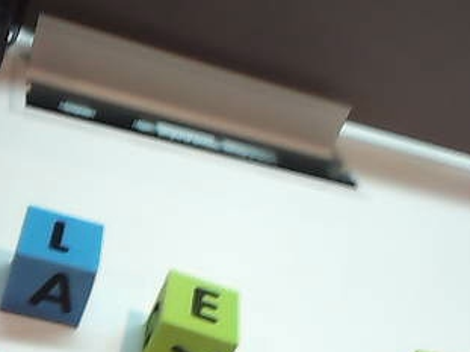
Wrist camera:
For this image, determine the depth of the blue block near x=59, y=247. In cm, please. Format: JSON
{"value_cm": 42.4}

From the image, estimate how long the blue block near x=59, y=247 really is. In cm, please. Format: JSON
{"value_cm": 6.8}

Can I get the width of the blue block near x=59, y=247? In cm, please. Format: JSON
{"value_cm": 4.8}

